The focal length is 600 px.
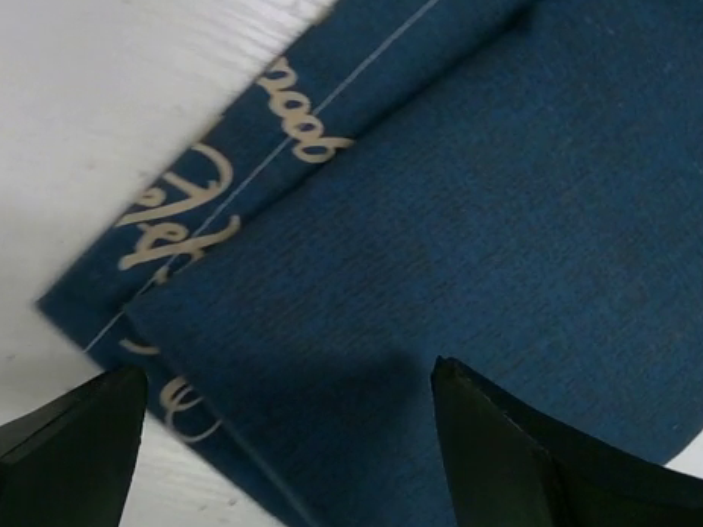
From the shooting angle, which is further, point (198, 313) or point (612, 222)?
point (612, 222)

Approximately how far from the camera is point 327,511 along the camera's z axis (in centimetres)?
17.3

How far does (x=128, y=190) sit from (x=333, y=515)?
0.361 feet

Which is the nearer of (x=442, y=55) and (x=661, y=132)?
(x=442, y=55)

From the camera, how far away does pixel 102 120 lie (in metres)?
0.154

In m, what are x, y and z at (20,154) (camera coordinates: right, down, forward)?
(-0.085, -0.028, 0.149)

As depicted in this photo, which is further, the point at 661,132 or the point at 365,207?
the point at 661,132

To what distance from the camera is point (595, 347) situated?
0.202m

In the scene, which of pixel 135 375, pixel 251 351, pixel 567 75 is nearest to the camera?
pixel 135 375

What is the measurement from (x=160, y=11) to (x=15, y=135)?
4.9 centimetres

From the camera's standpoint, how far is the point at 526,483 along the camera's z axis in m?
0.086

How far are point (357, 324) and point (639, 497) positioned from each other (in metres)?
0.108

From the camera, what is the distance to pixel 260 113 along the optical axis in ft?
0.532

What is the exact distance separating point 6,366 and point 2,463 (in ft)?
0.289

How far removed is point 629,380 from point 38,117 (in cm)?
19.9

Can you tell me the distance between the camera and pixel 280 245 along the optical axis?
160mm

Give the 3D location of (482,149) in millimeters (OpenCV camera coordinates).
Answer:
(37, -33, 179)

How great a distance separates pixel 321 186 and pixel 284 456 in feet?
0.250

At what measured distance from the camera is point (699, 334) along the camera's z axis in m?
0.214

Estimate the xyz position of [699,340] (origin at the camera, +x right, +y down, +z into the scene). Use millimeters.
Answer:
(120, 27, 214)

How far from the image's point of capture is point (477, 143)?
178 mm

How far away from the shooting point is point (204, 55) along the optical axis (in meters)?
0.159

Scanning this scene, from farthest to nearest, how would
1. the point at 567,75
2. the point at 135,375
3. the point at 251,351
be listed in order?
the point at 567,75, the point at 251,351, the point at 135,375
